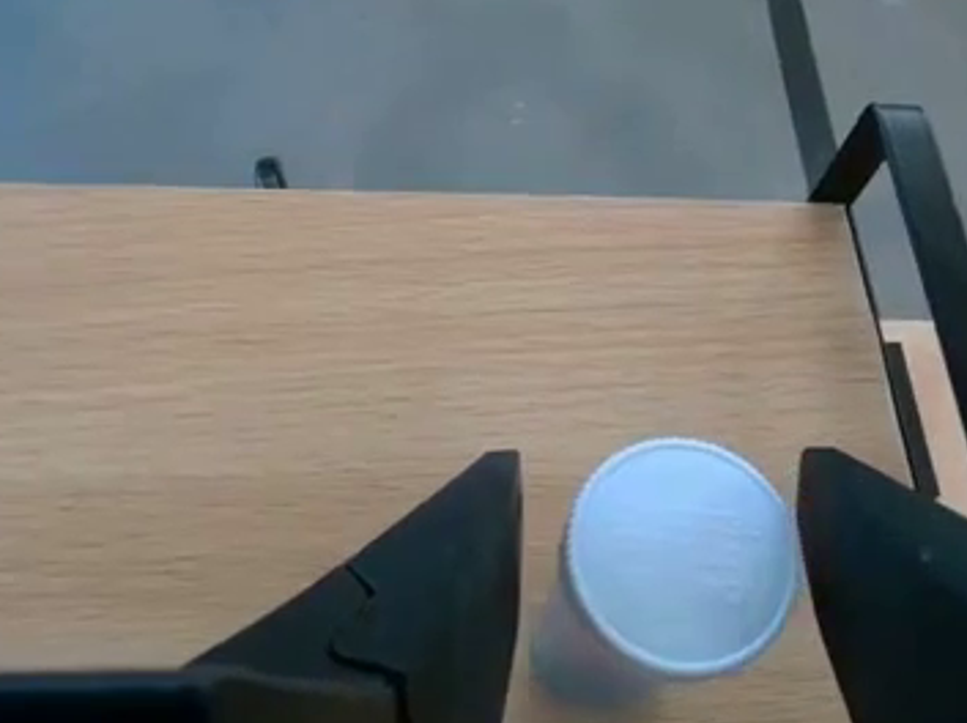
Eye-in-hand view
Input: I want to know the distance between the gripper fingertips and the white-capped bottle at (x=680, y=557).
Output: 0.018 m
